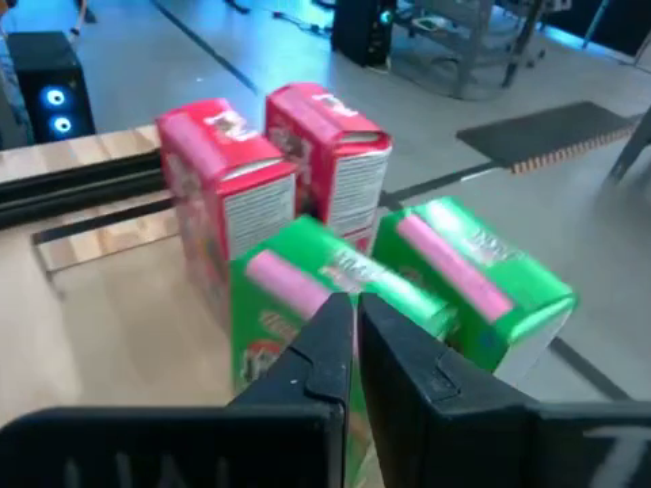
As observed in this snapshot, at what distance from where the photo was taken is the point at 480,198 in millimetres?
2211

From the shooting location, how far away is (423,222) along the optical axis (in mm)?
181

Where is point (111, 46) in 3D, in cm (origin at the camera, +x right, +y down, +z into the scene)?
(-160.7, -148.5, 326.9)

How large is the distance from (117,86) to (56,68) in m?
1.16

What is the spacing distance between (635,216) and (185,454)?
2.70 metres

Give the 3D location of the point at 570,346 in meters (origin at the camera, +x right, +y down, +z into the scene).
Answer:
(0.877, 0.366, 1.589)

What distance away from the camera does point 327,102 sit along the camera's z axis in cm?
25.1

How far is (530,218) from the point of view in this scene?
2138mm

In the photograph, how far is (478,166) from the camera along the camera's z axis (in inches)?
96.03

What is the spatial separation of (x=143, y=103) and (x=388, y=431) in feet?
9.56

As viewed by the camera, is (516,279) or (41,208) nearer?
(516,279)

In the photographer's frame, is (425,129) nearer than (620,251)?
No

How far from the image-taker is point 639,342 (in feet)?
5.33

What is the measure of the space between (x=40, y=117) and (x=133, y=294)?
6.226 ft

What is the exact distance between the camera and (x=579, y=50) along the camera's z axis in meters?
4.22

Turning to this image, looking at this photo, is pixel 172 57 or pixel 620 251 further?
pixel 172 57

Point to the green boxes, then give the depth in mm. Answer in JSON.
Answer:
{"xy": [459, 293], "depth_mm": 160}

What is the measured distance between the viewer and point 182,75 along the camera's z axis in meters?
2.99
